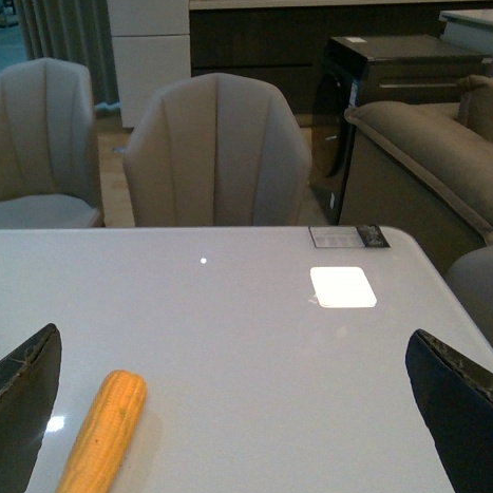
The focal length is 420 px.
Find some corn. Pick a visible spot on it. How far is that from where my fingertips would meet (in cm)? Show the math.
Where the fingertips would meet: pixel (232, 342), depth ≈ 10.0 cm
Corn: pixel (106, 433), depth ≈ 39.8 cm
Forward = object depth - fingertip depth = 39.8 - 10.0 = 29.8 cm
Right of the fingertips ≈ -9.6 cm
Down from the fingertips ≈ 15.4 cm
Distance = √(forward² + right² + down²) = √(29.8² + (-9.6)² + 15.4²) = 34.9 cm
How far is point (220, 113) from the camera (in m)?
1.009
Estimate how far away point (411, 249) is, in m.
0.773
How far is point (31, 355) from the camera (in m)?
0.086
